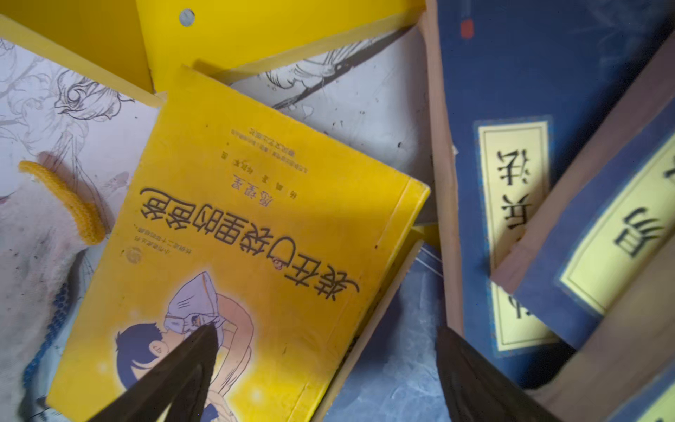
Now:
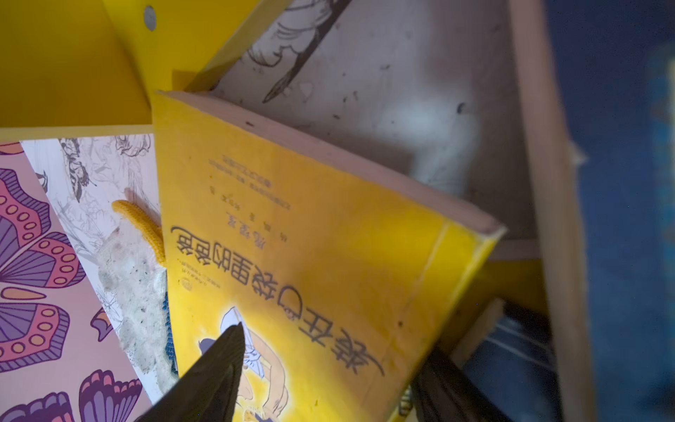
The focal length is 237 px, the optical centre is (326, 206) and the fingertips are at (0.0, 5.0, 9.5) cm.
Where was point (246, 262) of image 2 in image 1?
[241, 220]
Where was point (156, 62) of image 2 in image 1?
[178, 49]
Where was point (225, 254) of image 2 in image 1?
[214, 216]
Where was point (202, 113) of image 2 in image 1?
[239, 94]
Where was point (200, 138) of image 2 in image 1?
[229, 113]
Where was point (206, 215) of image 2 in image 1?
[203, 178]
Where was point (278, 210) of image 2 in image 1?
[295, 173]
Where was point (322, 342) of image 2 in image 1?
[306, 283]
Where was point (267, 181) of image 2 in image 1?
[291, 151]
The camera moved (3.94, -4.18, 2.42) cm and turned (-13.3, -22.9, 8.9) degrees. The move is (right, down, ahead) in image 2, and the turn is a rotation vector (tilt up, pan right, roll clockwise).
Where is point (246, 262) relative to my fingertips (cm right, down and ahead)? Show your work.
In image 1: (241, 220)
Lens distortion: small
With the camera's turn undone = (241, 220) rotated by (13.3, 22.9, -8.9) degrees = (338, 170)
Shift in x = 338 − 246 = 92 px
Pixels from centre = 338 − 326 = 12 px
Depth = (focal length × move right − pixels from centre × move ahead) / shift = (237 × 3.94 − 12 × 2.42) / 92 = (933.78 − 29.04) / 92 = 904.74 / 92 = 9.8 cm
Right of the camera = (x − centre x) × depth / focal length = (246 − 326) × 9.8 / 237 = -3.3 cm
Down from the camera = (y − centre y) × depth / focal length = (262 − 206) × 9.8 / 237 = 2.3 cm
Offset = (right, down, depth) − fingertips = (-3.3, 2.3, 9.8) − (0.0, 5.0, 9.5) = (-3.3, -2.7, 0.3) cm
If I closed now, would that point be between the fingertips? no
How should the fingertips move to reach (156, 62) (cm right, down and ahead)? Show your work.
In image 1: (178, 49)
Lens distortion: small
With the camera's turn undone = (178, 49) rotated by (13.3, 22.9, -8.9) degrees = (249, 14)
Shift in x = 249 − 156 = 93 px
Pixels from centre = 249 − 326 = -77 px
Depth = (focal length × move right − pixels from centre × move ahead) / shift = (237 × 3.94 − (-77) × 2.42) / 93 = (933.78 − (-186.34)) / 93 = 1120.12 / 93 = 12.0 cm
Right of the camera ≈ -8.6 cm
Down from the camera ≈ -6.9 cm
Offset = (right, down, depth) − fingertips = (-8.6, -6.9, 12.0) − (0.0, 5.0, 9.5) = (-8.6, -11.9, 2.5) cm
If I closed now, would that point be between the fingertips? no
